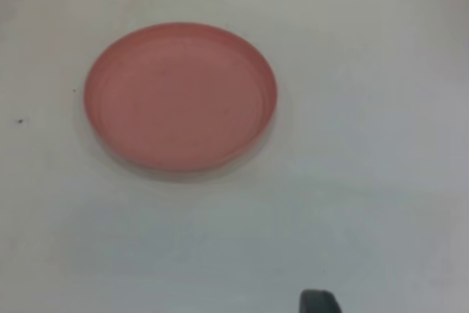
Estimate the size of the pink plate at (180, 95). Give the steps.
True span ≈ 20.6 cm
Edges: (84, 97), (276, 97)
Span in pixels = 276 − 84 = 192 px
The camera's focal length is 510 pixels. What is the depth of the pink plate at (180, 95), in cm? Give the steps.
Depth = focal length × true span ÷ span in pixels = 510 × 20.6 ÷ 192 = 54.7 cm
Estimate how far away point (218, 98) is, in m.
0.56
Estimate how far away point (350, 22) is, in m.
0.65
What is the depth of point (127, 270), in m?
0.46
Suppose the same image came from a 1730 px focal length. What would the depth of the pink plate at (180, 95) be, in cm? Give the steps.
Depth = focal length × true span ÷ span in pixels = 1730 × 20.6 ÷ 192 = 185.6 cm
